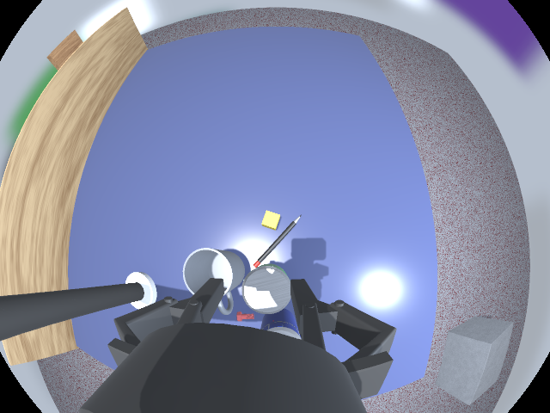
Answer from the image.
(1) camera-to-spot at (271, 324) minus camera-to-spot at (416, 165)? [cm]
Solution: -18.1
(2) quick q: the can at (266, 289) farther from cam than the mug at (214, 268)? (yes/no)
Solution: no
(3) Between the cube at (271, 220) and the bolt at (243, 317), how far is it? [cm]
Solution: 19.9
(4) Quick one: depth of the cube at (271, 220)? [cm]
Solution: 36.9
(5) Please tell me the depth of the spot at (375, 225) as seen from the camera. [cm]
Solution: 39.2
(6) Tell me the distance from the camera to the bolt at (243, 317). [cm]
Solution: 33.2
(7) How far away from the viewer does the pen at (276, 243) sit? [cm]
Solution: 37.6
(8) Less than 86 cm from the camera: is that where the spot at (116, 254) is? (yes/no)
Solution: yes
